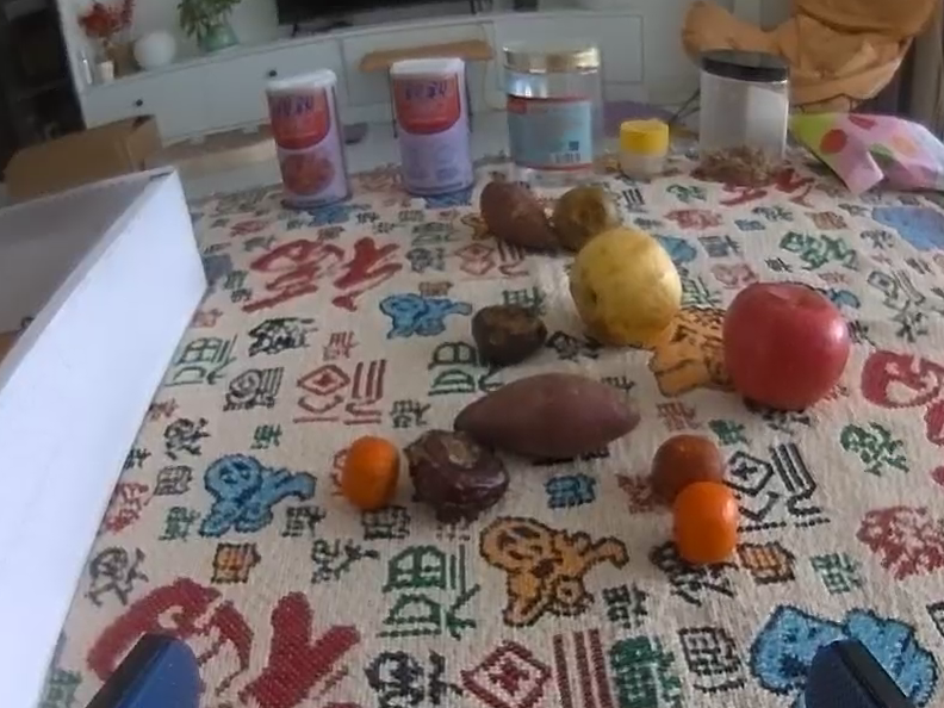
If the photo were cut vertically halfway between the red apple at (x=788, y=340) and the sweet potato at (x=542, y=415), would the red apple be on the right or left piece?
right

For someone opposite the camera, to bring the sweet potato closer to the red apple, should I say move it to your right or left?
left

